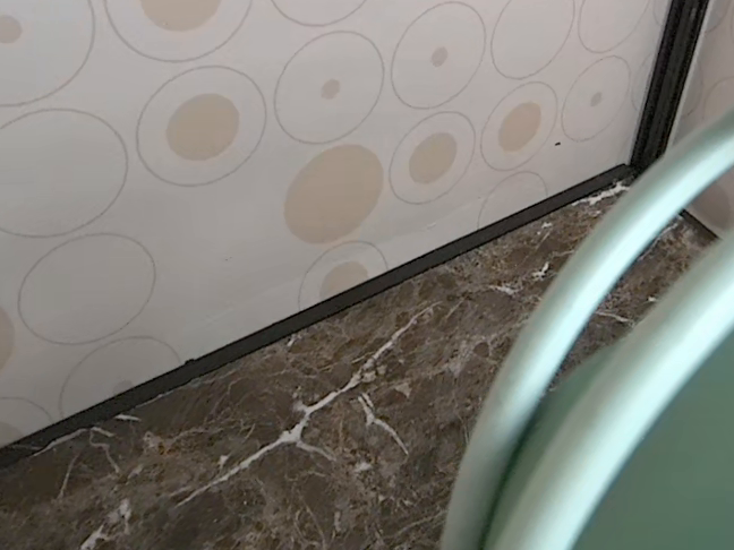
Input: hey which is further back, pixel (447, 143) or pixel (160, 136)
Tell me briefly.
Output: Pixel (447, 143), by depth.
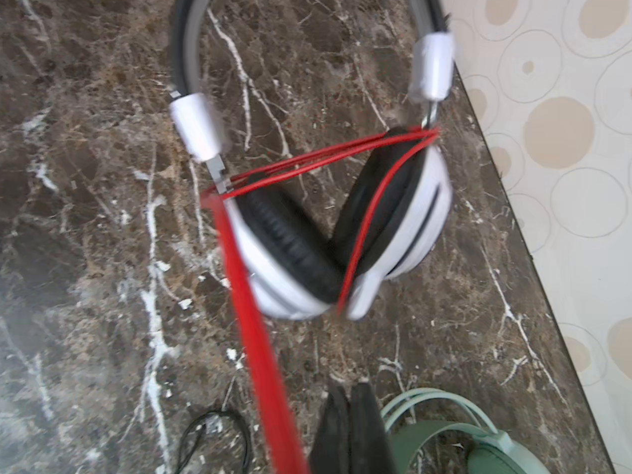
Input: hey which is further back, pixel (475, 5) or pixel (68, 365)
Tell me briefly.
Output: Pixel (475, 5), by depth.
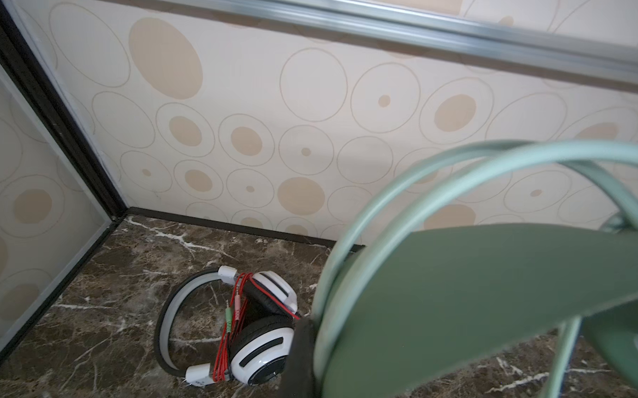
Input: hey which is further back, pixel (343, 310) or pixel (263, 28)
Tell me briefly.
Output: Pixel (263, 28), by depth.
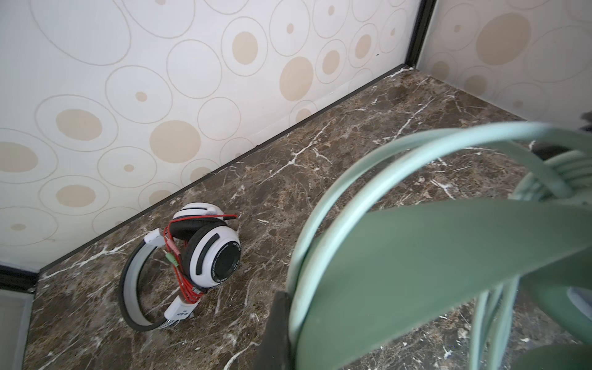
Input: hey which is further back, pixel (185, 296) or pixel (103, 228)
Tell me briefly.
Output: Pixel (103, 228), by depth.
